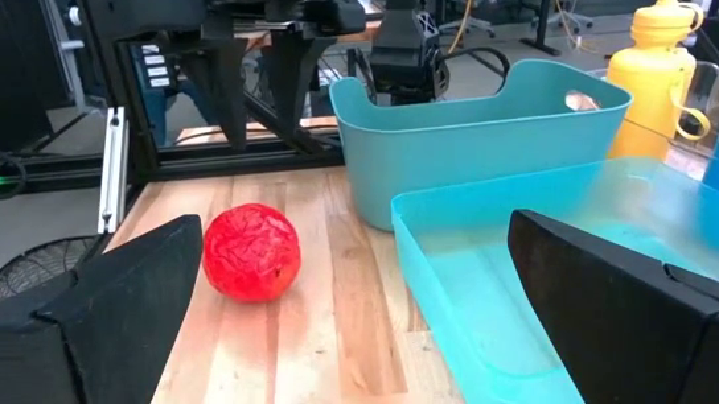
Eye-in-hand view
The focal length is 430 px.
**Question:** What's the straight-line gap from fingertip to the pull-tab lid seen at (669, 15)? In cm, please.
**Answer:** about 44.0 centimetres

**Question:** What's the straight-line gap from fingertip to the red food seen at (253, 252)? In cm, please.
**Answer:** about 22.9 centimetres

